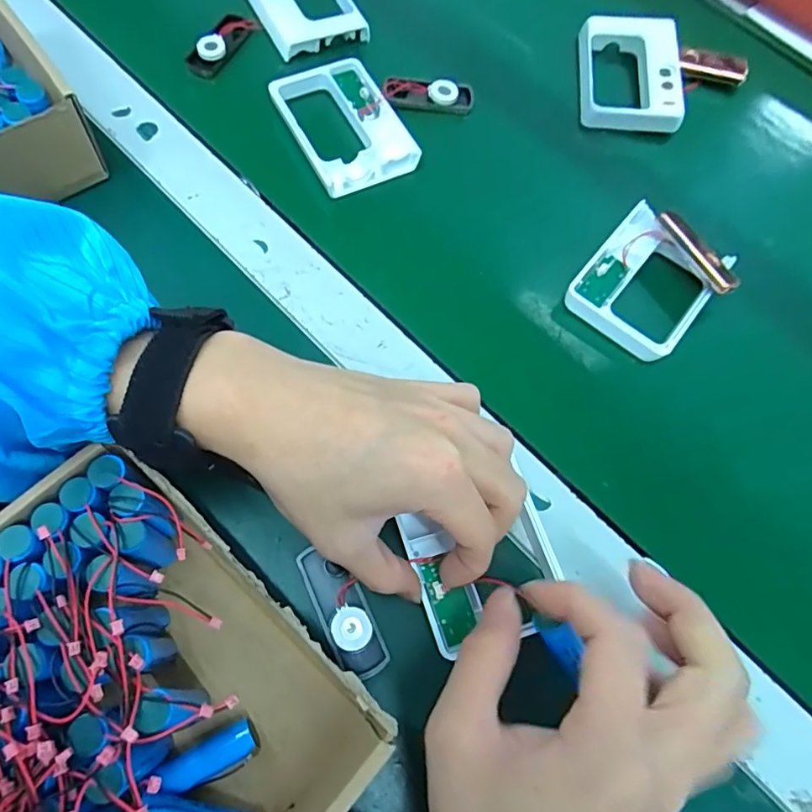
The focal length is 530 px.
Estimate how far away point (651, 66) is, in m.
0.375
